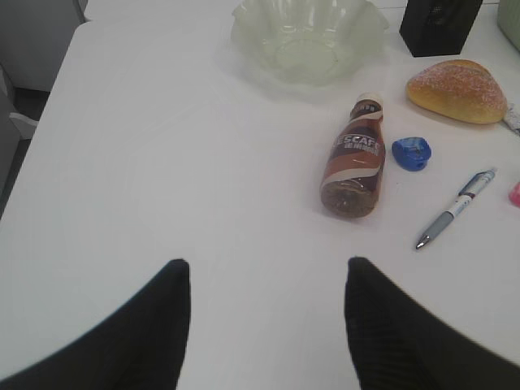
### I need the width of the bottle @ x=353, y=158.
5.4 centimeters

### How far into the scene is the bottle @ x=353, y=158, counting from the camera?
39.2 centimeters

